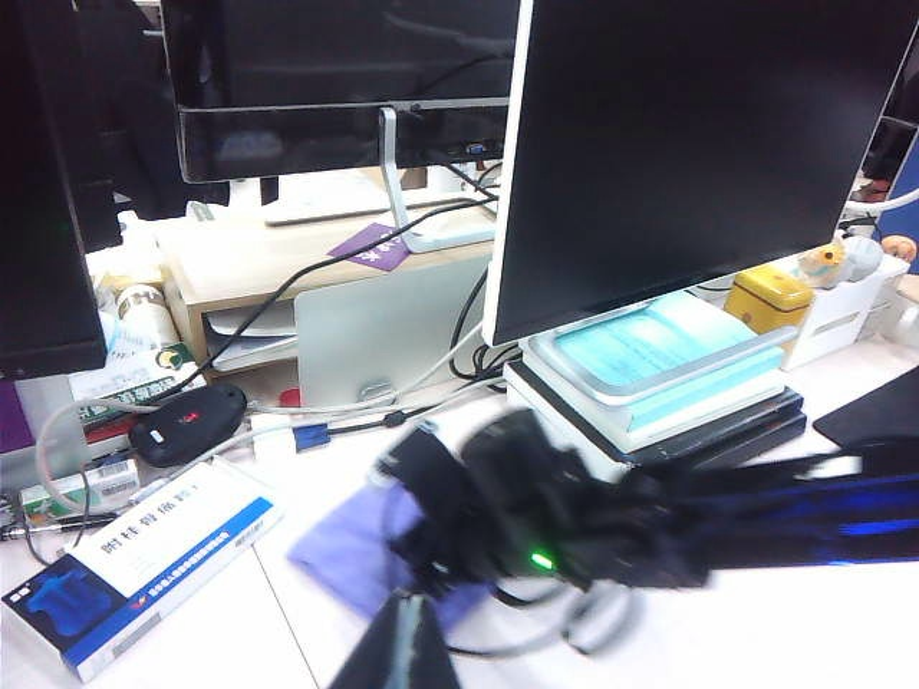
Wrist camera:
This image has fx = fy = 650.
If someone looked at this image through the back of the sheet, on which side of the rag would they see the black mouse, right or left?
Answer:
right
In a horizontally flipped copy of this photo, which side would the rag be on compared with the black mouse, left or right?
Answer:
left
